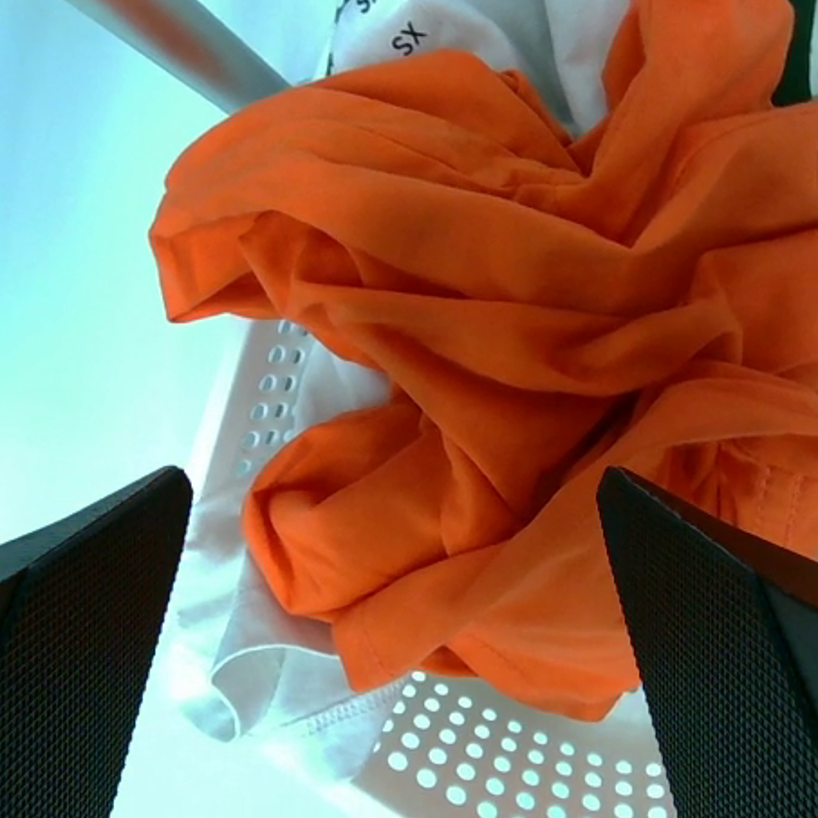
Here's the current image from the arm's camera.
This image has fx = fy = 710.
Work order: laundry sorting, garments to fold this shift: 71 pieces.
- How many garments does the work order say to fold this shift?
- 71 pieces.
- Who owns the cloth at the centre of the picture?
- The photo doesn't show who owns the cloth, so I can't tell.
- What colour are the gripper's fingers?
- The gripper's fingers are black.
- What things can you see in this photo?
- There is a crumpled orange cloth, some white fabric, a white basket with holes, a metal pole and two black gripper fingers.
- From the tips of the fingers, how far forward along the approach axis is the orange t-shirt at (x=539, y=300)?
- 0.048 m
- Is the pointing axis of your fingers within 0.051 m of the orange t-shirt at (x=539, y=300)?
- yes
